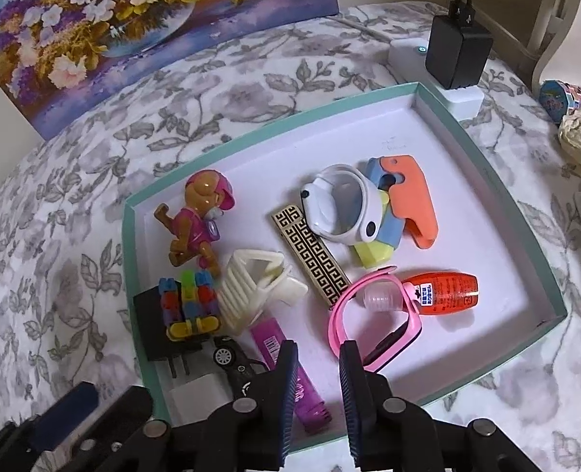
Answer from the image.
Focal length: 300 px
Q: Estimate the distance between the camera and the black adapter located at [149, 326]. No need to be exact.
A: 7 inches
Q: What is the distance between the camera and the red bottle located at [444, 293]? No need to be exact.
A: 6 inches
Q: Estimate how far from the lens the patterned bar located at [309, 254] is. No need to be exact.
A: 8 inches
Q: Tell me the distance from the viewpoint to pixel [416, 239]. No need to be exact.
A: 8 inches
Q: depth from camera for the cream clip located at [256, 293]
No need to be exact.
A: 6 inches
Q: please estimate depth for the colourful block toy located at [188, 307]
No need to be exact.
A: 7 inches
